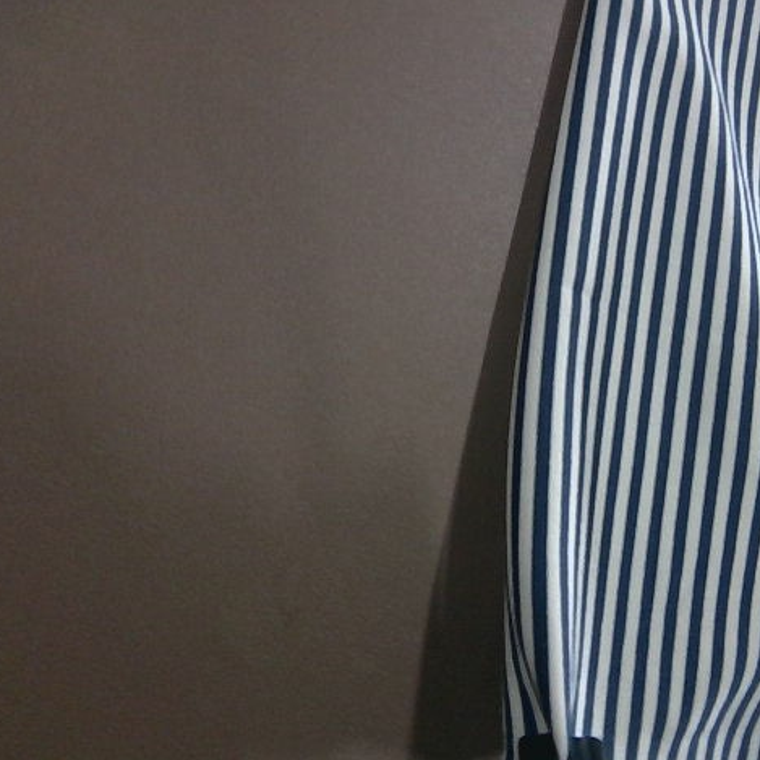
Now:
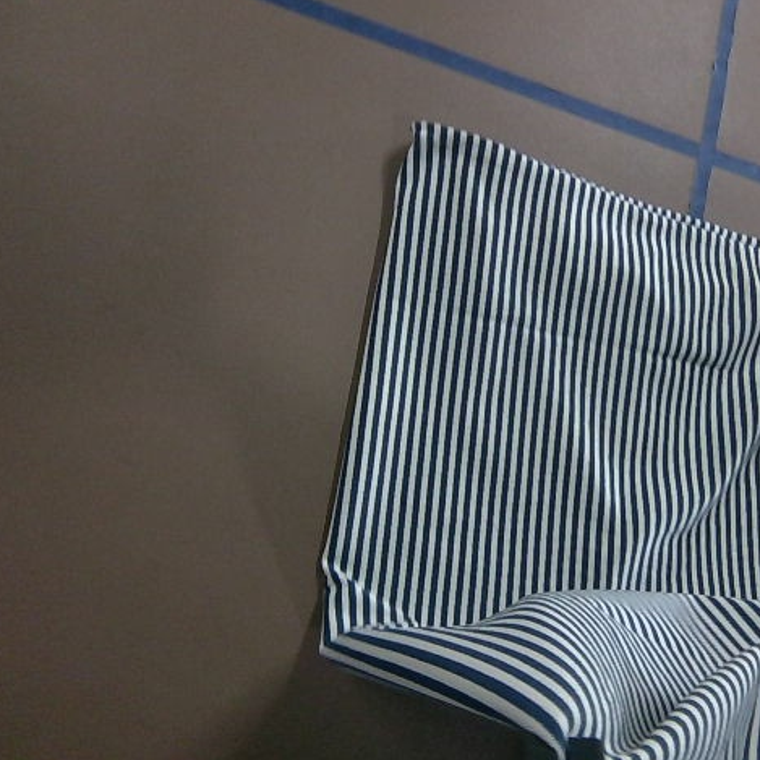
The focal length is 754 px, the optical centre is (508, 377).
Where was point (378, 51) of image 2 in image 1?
out of view
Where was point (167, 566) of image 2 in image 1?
out of view
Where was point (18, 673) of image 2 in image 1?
out of view
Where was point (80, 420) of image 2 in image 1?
out of view
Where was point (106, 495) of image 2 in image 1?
out of view
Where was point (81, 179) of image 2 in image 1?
out of view
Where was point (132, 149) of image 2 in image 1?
out of view
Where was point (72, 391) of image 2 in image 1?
out of view
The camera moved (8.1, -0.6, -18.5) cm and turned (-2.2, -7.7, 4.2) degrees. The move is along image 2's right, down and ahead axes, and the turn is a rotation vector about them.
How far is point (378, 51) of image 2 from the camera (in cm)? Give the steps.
Match in image 1: out of view, so can't triangulate
Estimated depth ≈ 38.1 cm
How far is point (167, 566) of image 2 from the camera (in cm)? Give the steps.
Match in image 1: out of view, so can't triangulate
Estimated depth ≈ 33.2 cm
